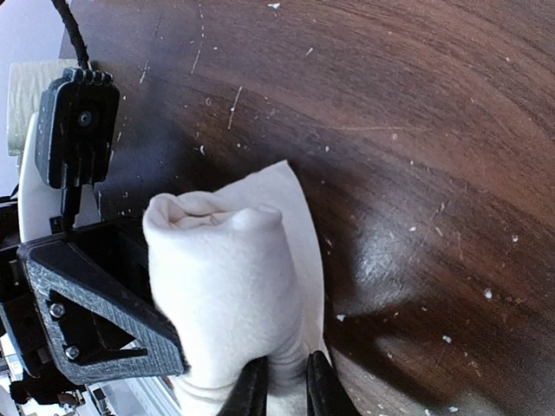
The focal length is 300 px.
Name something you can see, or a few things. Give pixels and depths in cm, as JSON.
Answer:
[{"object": "roll", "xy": [230, 287], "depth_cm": 7.4}]

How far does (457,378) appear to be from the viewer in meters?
0.072

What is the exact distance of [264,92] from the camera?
0.340 ft

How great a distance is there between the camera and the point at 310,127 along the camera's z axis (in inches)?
3.70

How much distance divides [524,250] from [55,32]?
0.618 meters

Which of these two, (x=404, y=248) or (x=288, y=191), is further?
(x=288, y=191)

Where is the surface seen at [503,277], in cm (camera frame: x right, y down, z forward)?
(6.0, 1.9, 6.2)

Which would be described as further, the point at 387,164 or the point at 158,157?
the point at 158,157

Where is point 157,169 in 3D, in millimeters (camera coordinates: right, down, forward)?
(-72, -21, 159)

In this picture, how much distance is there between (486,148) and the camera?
0.204 feet

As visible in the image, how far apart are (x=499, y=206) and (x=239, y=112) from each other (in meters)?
0.097

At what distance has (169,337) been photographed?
81 mm

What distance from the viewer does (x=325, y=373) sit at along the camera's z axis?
0.074m

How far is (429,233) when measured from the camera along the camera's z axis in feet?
0.246

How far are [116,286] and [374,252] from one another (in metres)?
0.089

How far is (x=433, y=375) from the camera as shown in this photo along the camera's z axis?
77mm

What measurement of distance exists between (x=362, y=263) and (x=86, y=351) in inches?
4.79

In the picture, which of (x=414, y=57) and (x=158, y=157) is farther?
(x=158, y=157)
